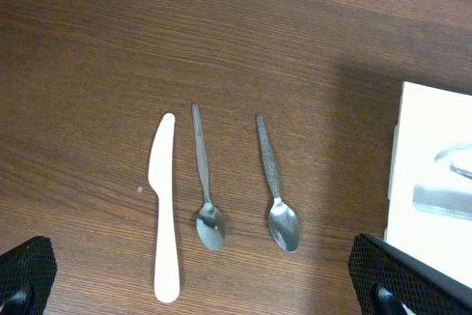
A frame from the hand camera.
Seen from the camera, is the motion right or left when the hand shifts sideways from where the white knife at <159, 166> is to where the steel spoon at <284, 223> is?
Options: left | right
right
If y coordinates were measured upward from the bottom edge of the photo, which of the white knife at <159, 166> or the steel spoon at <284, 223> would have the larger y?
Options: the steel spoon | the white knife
the white knife
